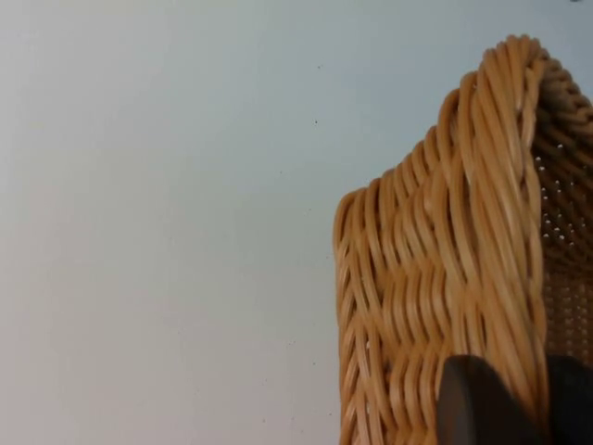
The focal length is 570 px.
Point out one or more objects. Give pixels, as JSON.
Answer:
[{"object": "wicker wall", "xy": [435, 279]}]

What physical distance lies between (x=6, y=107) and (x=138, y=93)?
0.213ft

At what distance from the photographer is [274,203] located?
0.32 metres

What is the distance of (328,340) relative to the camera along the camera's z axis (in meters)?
0.31

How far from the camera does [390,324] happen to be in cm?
16.0

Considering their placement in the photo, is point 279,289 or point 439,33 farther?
point 439,33

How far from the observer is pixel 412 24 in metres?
0.42

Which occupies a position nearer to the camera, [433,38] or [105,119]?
[105,119]

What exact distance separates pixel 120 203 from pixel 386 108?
192 millimetres

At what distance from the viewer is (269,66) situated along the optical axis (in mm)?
352

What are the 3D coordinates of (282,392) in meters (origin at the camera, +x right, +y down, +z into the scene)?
(-0.009, 0.080, 0.286)

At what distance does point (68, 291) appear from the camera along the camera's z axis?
259mm

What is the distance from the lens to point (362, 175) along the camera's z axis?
1.166 feet

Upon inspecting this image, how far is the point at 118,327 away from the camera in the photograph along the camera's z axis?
263mm

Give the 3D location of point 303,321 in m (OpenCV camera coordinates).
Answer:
(0.002, 0.047, 0.305)

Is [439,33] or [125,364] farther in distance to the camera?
[439,33]

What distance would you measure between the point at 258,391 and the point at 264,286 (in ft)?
0.18

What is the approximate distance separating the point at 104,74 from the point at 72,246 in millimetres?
97
